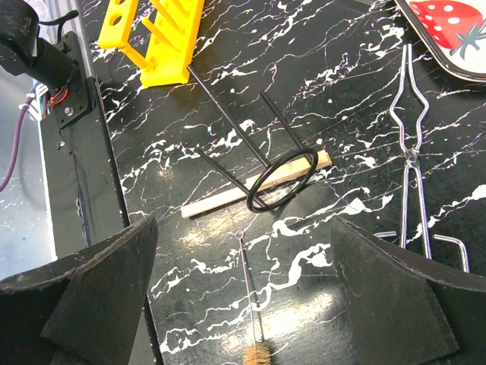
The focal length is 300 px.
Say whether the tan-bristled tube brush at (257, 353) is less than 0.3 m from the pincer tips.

Yes

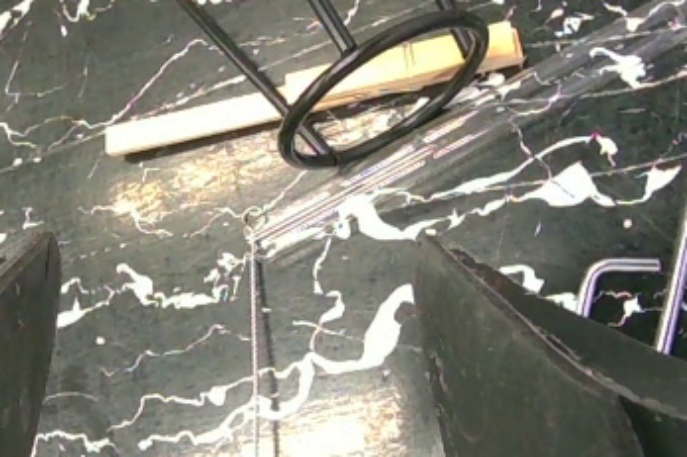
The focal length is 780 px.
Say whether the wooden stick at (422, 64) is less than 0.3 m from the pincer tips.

Yes

